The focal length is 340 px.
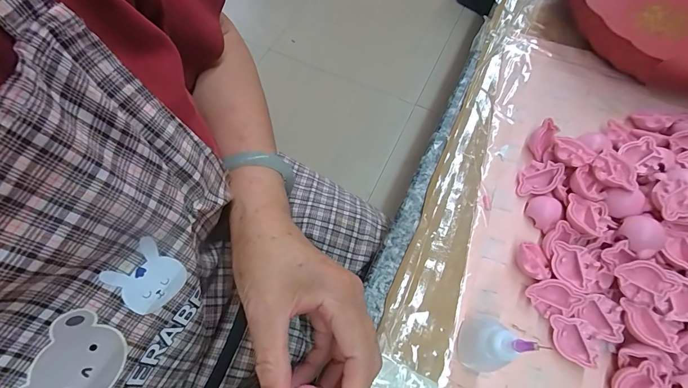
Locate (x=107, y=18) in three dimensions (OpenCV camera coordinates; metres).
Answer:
(-0.116, -0.086, 0.168)

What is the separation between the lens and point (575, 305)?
0.247 meters

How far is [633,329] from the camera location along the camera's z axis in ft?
0.779

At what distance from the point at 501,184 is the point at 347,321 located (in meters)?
0.193

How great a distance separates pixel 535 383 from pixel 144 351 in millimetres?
256

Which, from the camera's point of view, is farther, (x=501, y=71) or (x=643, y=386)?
(x=501, y=71)

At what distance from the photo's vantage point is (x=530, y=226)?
28.6 centimetres

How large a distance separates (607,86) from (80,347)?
0.466 meters

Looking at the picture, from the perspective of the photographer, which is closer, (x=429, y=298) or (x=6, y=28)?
(x=6, y=28)

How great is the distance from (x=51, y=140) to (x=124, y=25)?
72 mm

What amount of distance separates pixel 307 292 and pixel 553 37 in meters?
0.378

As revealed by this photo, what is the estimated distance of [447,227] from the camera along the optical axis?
286 mm

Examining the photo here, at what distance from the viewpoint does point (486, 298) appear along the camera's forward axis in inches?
10.46

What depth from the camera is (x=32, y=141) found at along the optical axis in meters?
0.137

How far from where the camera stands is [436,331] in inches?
10.09

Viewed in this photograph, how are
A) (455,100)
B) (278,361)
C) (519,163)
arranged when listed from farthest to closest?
(455,100)
(519,163)
(278,361)

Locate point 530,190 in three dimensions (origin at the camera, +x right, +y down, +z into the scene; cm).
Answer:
(16.0, -0.3, 29.3)

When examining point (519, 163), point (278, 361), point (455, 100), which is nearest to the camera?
point (278, 361)

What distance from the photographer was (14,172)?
5.26 inches

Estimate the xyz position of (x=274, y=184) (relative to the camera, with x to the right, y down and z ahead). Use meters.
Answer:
(-0.054, -0.007, 0.268)

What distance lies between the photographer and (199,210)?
205 millimetres
